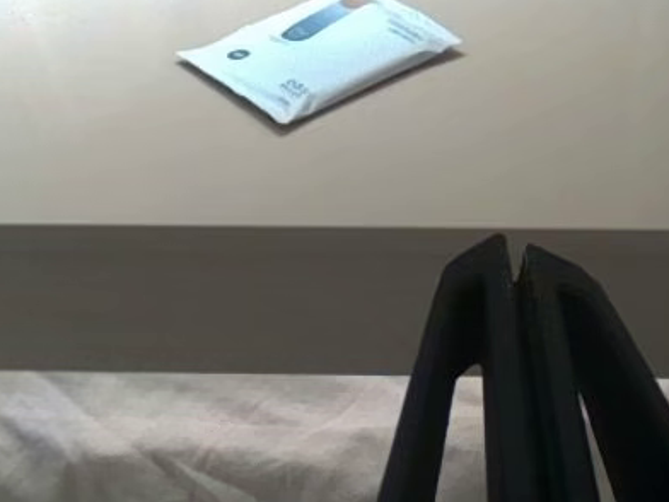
farther one between point column 96, row 437 and point column 289, row 142: point column 96, row 437
farther one between point column 45, row 383 and point column 50, row 253: point column 45, row 383
farther one between point column 29, row 294 and point column 367, row 453: point column 367, row 453
estimated depth of point column 302, row 152 (meters): 0.547
point column 302, row 152–point column 96, row 437 distance (meters): 0.381
estimated 3D distance, point column 367, row 453 to point column 289, row 142 (meters): 0.318
